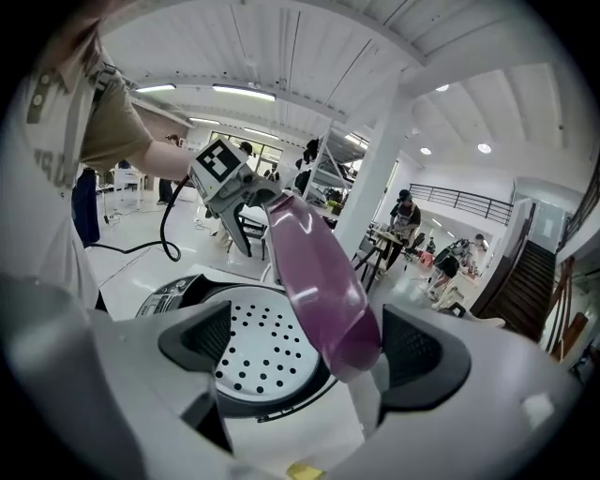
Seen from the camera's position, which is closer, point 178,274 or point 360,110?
point 178,274

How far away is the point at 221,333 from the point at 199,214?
11.639ft

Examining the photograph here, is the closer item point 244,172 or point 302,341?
point 244,172

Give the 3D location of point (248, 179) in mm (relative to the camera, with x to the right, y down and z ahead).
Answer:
(-94, -96, 219)

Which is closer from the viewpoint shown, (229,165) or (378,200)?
(229,165)

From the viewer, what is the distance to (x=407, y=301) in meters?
1.885

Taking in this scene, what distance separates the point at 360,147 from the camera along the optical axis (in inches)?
52.22

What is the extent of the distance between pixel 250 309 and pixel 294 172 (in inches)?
237.72

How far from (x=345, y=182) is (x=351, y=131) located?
182.8cm

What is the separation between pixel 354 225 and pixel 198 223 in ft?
8.976

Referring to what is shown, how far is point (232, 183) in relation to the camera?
20.4cm

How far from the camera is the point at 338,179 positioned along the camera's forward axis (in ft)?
4.672

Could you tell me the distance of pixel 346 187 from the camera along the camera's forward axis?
1.401 meters

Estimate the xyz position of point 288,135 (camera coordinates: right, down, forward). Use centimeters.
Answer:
(-52.4, -323.9, 394.9)

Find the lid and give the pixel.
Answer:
(322, 280)

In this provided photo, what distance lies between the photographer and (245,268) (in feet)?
5.747

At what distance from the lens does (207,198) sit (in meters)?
0.179

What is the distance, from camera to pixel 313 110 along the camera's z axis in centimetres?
208.4
